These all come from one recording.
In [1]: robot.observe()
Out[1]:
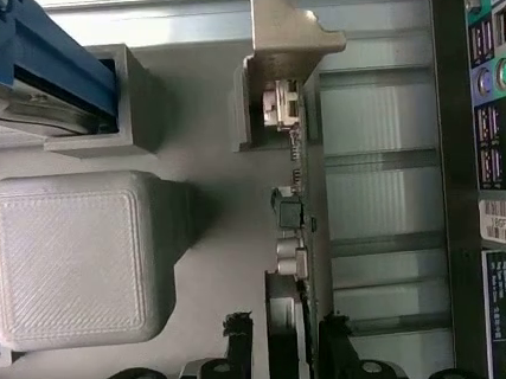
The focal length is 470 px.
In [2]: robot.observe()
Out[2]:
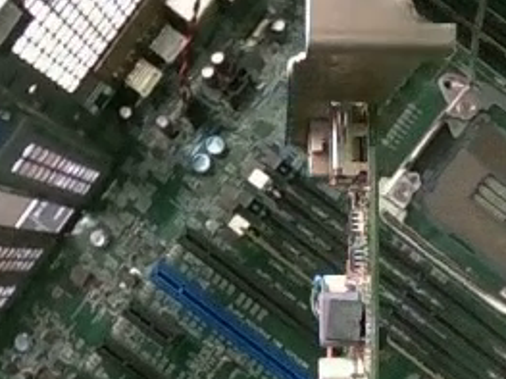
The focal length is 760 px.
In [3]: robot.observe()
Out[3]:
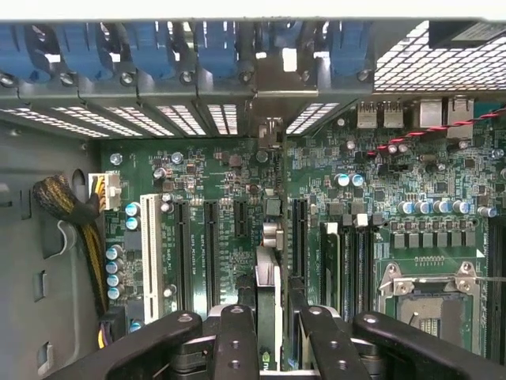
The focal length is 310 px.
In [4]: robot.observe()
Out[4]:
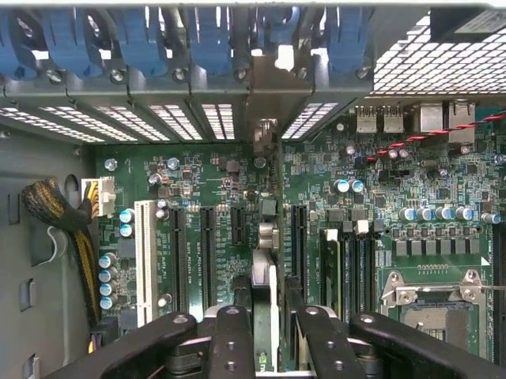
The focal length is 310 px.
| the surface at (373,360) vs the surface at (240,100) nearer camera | surface at (373,360) |
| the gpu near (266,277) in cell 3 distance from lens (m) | 0.137 |
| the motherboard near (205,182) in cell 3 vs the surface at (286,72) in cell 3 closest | surface at (286,72) in cell 3 |
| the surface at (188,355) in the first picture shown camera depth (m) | 0.215 |
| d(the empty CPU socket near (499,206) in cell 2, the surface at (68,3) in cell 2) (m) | 0.194 |
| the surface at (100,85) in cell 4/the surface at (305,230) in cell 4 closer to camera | surface at (100,85) in cell 4 |
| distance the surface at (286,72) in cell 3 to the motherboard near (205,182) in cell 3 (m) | 0.122 |
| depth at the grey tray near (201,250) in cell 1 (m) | 0.215 |
